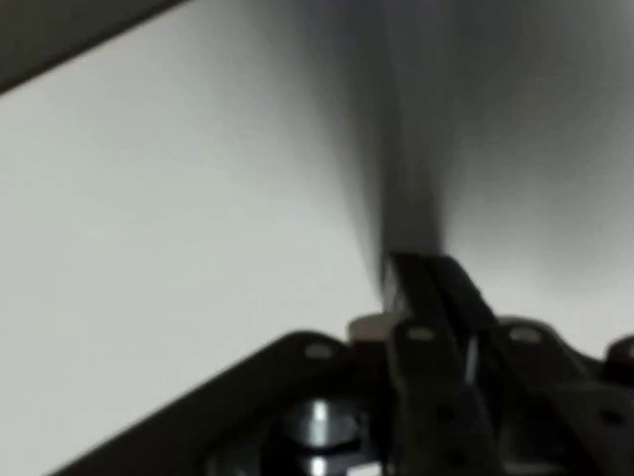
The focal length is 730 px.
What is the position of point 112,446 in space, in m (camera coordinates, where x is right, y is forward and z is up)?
(-0.027, 0.096, -0.028)

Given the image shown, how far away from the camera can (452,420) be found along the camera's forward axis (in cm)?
9.7

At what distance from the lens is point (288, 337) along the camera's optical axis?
12.3 cm

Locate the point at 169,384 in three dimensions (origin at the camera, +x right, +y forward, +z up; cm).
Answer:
(-3.9, 18.9, -3.8)

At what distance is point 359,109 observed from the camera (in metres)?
0.18

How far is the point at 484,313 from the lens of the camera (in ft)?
0.47

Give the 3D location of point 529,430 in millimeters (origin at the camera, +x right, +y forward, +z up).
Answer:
(32, 111, -29)

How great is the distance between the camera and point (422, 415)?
9.8 centimetres

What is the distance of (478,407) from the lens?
0.330 ft

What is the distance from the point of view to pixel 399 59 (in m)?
0.17

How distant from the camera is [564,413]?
0.10 metres

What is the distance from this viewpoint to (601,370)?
123 mm
